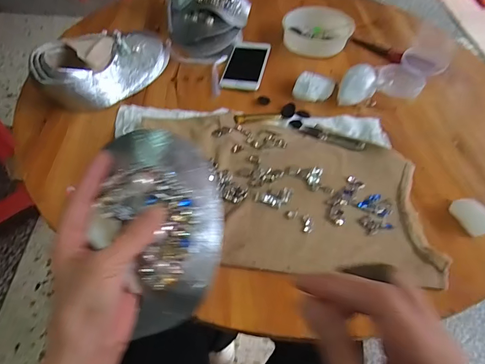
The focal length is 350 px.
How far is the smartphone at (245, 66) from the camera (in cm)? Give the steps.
Opposite edges: (251, 42), (237, 90)
Physical size across the view ≈ 10.1 cm
Size in the image = sqrt((251 - 237)^2 + (90 - 42)^2) = 50 px
Distance from the camera = focal length * physical size / size in the image = 350 * 10.1 / 50 = 70.7 cm
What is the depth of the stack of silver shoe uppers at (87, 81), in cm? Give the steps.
Opposite edges: (29, 74), (169, 50)
Physical size across the view ≈ 25.9 cm
Size in the image = sqrt((169 - 29)^2 + (74 - 50)^2) = 142 px
Distance from the camera = focal length * physical size / size in the image = 350 * 25.9 / 142 = 63.8 cm
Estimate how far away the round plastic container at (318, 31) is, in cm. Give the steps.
Opposite edges: (282, 27), (355, 27)
Physical size across the view ≈ 16.0 cm
Size in the image = 355 - 282 = 73 px
Distance from the camera = focal length * physical size / size in the image = 350 * 16.0 / 73 = 76.7 cm
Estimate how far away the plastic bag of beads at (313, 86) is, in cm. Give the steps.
Opposite edges: (293, 86), (335, 86)
Physical size across the view ≈ 7.7 cm
Size in the image = 335 - 293 = 42 px
Distance from the camera = focal length * physical size / size in the image = 350 * 7.7 / 42 = 64.2 cm
